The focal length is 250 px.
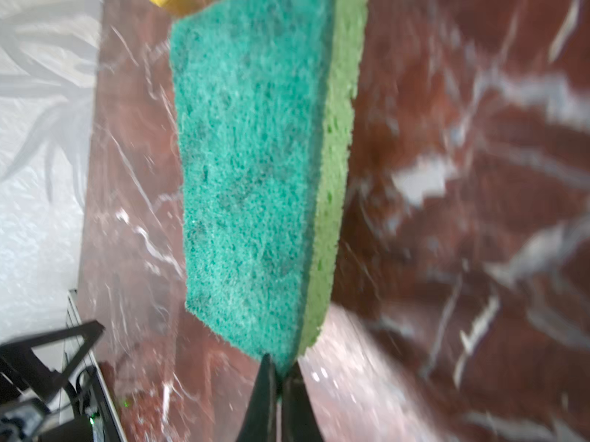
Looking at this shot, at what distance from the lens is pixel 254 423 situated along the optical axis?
0.062 m

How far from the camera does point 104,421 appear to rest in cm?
30.6

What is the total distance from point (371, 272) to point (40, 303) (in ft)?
2.266

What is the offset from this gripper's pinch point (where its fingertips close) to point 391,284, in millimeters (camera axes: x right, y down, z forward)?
(48, -26, 13)

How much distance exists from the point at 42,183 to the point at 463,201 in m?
0.643

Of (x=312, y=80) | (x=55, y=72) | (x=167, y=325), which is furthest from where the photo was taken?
(x=55, y=72)

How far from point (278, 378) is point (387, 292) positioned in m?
0.055

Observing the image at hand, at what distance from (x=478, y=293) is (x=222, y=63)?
0.115 meters

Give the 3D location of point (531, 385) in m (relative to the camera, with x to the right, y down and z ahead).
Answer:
(0.072, 0.047, 0.082)

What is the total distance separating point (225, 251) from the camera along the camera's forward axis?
102mm

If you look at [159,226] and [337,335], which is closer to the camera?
[337,335]

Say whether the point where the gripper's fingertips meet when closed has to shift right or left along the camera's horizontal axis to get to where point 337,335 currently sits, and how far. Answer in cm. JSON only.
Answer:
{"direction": "right", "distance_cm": 2.8}

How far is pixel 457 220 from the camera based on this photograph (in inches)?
3.71

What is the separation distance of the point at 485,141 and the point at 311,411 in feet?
0.319

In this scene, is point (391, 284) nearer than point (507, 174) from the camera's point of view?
No

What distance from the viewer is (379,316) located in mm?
109

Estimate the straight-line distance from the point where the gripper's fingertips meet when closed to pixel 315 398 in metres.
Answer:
0.051

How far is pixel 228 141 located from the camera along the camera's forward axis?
93mm

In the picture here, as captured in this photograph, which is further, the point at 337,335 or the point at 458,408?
the point at 337,335

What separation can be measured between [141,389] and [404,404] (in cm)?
28.4

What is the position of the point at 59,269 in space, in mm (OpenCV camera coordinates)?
(-501, 97, 488)

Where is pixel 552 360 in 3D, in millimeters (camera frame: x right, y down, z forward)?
(75, 38, 79)

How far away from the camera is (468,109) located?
0.093 meters

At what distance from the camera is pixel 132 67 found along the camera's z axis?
0.983 ft

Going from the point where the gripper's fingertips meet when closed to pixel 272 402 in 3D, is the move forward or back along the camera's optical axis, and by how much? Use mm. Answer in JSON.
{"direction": "back", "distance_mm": 25}

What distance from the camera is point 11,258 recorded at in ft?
1.405

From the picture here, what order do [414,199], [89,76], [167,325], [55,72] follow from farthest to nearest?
[89,76] → [55,72] → [167,325] → [414,199]
